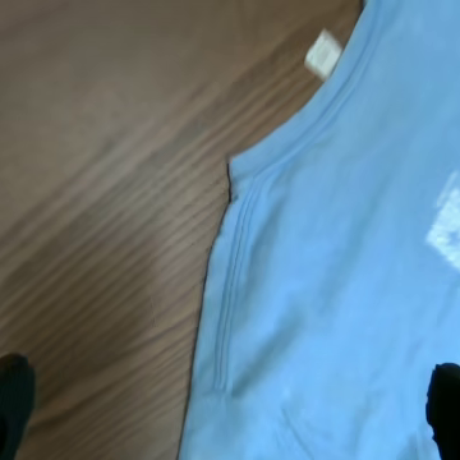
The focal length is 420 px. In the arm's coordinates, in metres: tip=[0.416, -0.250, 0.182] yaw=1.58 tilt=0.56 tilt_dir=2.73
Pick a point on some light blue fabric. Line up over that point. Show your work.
Light blue fabric: at (429, 240)
Going straight down, the gripper lands at: (161, 293)
Gap right in the picture: about 0.211 m
Gap up in the picture: about 0.038 m
Picture right, in the arm's axes = (cos(yaw), sin(yaw)) = (cos(1.58), sin(1.58)) = (-0.009, 1.000)
Picture up, in the arm's axes = (-sin(yaw), cos(yaw)) = (-1.000, -0.009)
Move = gap right * picture right + gap up * picture up = 0.211 * (-0.009, 1.000) + 0.038 * (-1.000, -0.009) = (-0.040, 0.211) m
Goal = tip + move = (0.416, -0.250) + (-0.040, 0.211) = (0.376, -0.039) m
Length of the move = sqrt((-0.040)^2 + 0.211^2) = 0.215 m
Lined up before the move (within 0.02 m)? 0.215 >= 0.02, so no
